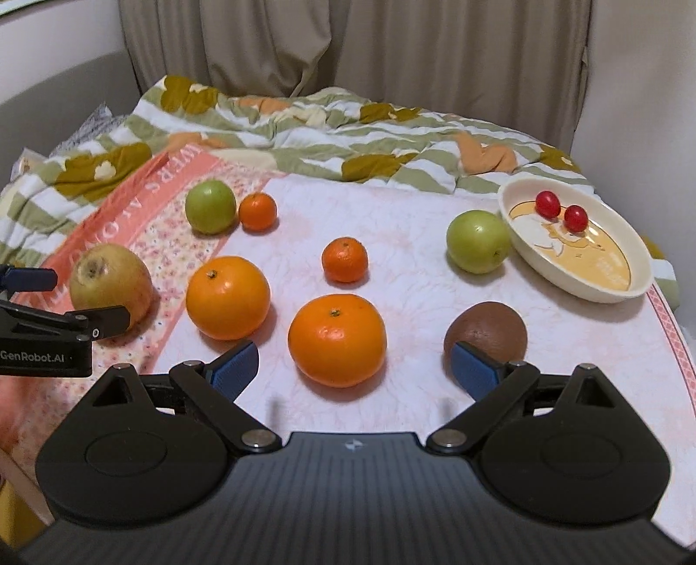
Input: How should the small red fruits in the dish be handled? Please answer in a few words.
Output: Gently, with a light grip.
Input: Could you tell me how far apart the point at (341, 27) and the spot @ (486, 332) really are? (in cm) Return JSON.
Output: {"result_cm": 136.4}
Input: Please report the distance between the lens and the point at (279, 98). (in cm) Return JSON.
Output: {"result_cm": 125.6}
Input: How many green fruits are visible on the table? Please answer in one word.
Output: Two
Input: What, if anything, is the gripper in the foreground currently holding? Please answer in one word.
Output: Nothing
